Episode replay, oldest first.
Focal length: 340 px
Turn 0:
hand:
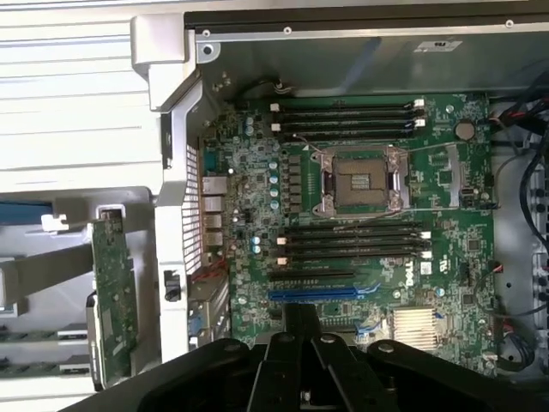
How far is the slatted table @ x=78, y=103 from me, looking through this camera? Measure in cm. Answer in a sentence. Looking through the camera, the slatted table @ x=78, y=103 is about 38.1 cm away.
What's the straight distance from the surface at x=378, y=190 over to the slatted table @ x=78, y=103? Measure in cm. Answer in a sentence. The surface at x=378, y=190 and the slatted table @ x=78, y=103 sit about 34.9 cm from each other.
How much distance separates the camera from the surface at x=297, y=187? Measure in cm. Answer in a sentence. The image puts the surface at x=297, y=187 at a depth of 35.3 cm.
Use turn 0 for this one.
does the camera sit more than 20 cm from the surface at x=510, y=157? yes
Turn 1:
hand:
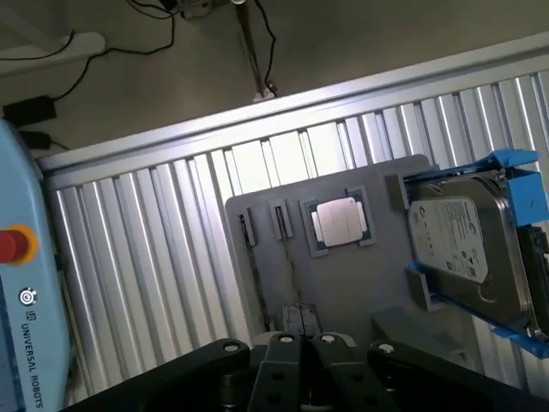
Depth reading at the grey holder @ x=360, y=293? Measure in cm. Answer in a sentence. The grey holder @ x=360, y=293 has a depth from the camera of 33.5 cm.
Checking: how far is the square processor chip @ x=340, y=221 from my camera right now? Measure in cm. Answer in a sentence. The square processor chip @ x=340, y=221 is at a depth of 32.2 cm.
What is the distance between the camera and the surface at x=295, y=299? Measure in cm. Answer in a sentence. The range from the camera to the surface at x=295, y=299 is 33.6 cm.
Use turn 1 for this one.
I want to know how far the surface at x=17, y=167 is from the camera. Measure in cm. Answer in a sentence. The surface at x=17, y=167 has a depth from the camera of 30.9 cm.
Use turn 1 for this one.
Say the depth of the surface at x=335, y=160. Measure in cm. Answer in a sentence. Measured from the camera, the surface at x=335, y=160 is 34.3 cm away.
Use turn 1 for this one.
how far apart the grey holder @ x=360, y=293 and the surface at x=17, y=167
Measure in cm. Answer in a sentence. The actual distance between the grey holder @ x=360, y=293 and the surface at x=17, y=167 is close to 34.7 cm.
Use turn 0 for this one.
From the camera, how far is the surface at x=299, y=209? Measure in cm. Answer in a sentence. The distance from the camera to the surface at x=299, y=209 is 35.5 cm.
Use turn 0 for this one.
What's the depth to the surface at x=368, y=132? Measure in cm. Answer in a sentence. The z-distance from the camera to the surface at x=368, y=132 is 35.5 cm.
